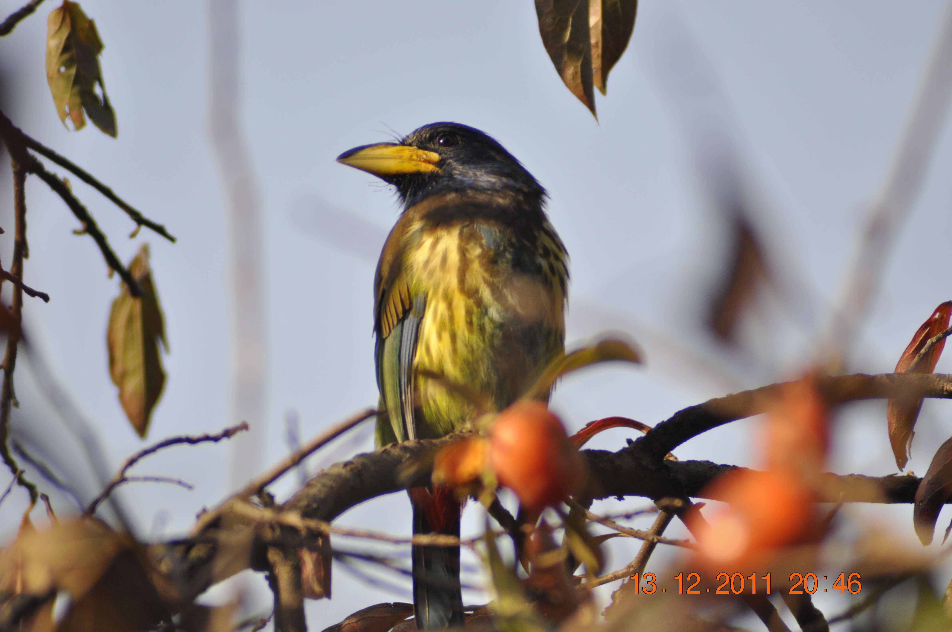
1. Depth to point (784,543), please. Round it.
0.40 meters
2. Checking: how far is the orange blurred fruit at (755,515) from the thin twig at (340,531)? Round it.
0.21 meters
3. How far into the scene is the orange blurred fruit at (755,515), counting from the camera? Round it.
0.40 meters
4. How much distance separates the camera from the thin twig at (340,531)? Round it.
0.54 meters
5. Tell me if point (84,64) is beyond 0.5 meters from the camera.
yes
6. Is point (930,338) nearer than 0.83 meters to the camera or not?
yes
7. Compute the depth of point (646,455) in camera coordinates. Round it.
0.72 meters
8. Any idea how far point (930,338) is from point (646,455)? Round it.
0.17 meters
